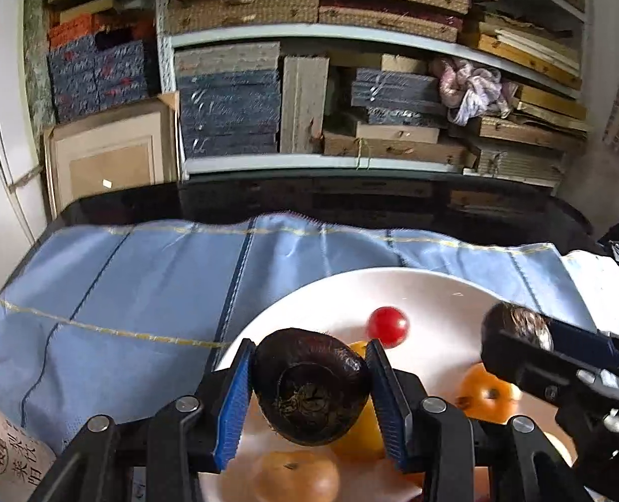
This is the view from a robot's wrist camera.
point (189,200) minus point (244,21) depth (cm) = -41.2
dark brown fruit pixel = (311,388)
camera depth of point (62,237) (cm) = 34.1
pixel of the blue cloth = (135,278)
